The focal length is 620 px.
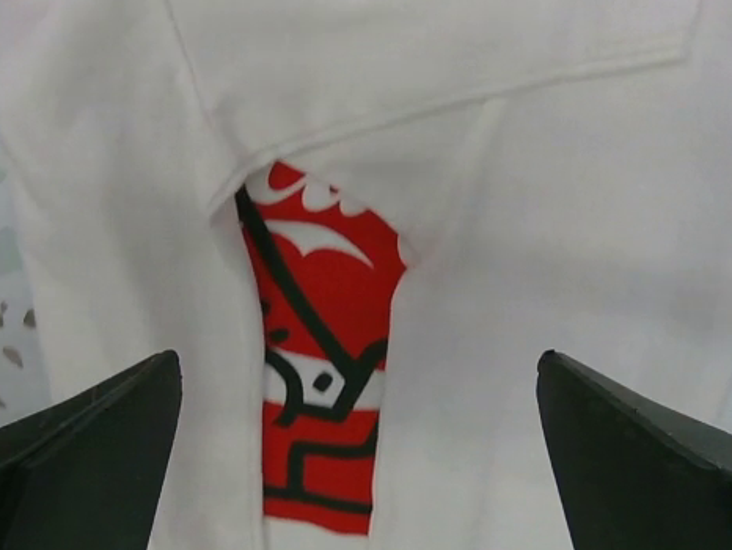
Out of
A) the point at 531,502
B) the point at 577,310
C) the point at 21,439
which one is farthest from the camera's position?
the point at 531,502

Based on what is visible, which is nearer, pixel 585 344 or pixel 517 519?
pixel 585 344

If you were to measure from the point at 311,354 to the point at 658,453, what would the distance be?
15.9cm

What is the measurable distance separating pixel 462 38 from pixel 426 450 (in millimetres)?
151

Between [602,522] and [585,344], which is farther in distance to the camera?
[585,344]

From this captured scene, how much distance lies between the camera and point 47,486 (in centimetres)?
8.6

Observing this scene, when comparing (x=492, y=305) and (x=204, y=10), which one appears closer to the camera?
(x=204, y=10)

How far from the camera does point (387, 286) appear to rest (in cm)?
22.3

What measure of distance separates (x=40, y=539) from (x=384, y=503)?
0.187m

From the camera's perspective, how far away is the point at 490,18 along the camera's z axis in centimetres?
19.3

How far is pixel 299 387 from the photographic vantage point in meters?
0.239

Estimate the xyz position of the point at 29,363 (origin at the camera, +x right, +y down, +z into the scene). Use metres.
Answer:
(-0.137, 0.036, 0.249)

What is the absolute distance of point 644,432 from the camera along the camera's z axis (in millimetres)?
93

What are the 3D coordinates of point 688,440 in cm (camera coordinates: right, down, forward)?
(4.7, 2.4, 8.9)

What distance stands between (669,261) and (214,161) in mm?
161

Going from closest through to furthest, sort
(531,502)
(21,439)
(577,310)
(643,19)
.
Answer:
(21,439), (643,19), (577,310), (531,502)

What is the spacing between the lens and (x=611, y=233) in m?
0.211

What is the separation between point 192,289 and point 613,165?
154mm

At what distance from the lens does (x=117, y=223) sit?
226 mm

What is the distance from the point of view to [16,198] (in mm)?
226

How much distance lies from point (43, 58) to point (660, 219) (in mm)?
215

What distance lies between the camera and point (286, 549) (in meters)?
0.266

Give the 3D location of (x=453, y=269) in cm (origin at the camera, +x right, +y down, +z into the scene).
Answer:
(3.1, -0.2, 21.9)
